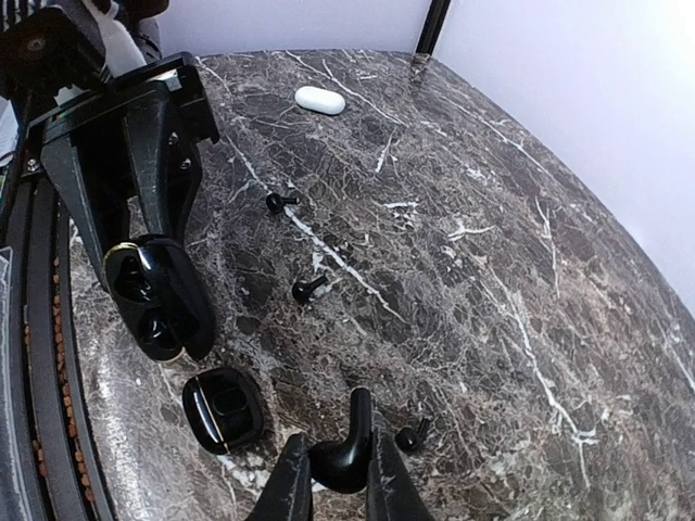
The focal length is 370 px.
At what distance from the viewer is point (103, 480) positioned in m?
0.170

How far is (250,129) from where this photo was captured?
1.344ft

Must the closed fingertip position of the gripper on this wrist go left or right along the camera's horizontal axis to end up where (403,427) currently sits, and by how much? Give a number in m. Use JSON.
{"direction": "right", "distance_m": 0.045}

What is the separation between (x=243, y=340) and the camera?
0.827 feet

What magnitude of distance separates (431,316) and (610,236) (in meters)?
0.365

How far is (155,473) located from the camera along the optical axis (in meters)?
0.182

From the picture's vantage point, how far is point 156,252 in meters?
0.124

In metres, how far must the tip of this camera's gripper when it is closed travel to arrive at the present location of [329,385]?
0.154

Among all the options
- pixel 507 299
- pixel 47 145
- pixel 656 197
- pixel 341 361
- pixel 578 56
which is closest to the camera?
pixel 47 145

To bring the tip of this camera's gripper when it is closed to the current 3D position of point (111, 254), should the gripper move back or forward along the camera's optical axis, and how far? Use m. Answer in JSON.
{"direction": "forward", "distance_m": 0.034}

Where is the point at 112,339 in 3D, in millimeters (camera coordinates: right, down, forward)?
(-160, 55, 228)

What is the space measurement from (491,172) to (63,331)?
50.5 centimetres

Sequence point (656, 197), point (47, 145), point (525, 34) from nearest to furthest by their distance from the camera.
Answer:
point (47, 145) < point (656, 197) < point (525, 34)

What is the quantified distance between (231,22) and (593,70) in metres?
0.629

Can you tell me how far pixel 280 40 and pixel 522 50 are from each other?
0.465m

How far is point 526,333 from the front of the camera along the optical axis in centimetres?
30.4

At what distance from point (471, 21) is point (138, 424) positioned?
0.863 meters

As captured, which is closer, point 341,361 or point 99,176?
point 99,176

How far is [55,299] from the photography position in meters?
0.239

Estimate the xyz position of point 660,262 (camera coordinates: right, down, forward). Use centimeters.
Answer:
(52.5, 0.1, 44.5)

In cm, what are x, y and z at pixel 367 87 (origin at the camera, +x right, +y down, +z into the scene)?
(4.8, -27.5, 54.3)

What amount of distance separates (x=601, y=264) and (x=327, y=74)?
49.3 centimetres

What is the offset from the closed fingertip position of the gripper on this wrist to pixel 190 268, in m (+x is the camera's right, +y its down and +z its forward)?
(-0.054, -0.049, 0.035)

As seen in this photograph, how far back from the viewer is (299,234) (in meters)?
0.322

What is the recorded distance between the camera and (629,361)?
1.005 ft

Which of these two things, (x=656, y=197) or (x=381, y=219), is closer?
(x=381, y=219)

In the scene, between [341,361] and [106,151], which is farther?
[341,361]
